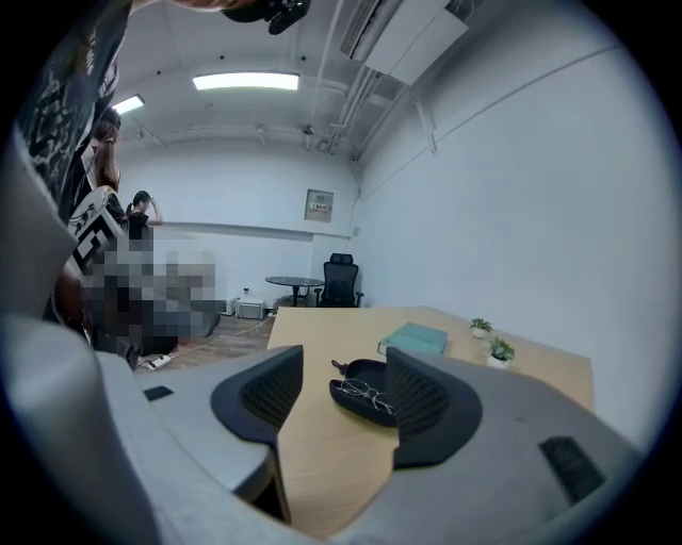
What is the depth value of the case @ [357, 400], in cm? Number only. 21.5
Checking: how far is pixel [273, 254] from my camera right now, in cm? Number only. 260.5
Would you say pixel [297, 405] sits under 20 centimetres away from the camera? No.
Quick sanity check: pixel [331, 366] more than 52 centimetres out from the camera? No.
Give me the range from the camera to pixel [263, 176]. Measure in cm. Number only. 237.1
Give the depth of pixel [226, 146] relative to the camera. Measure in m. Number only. 2.124
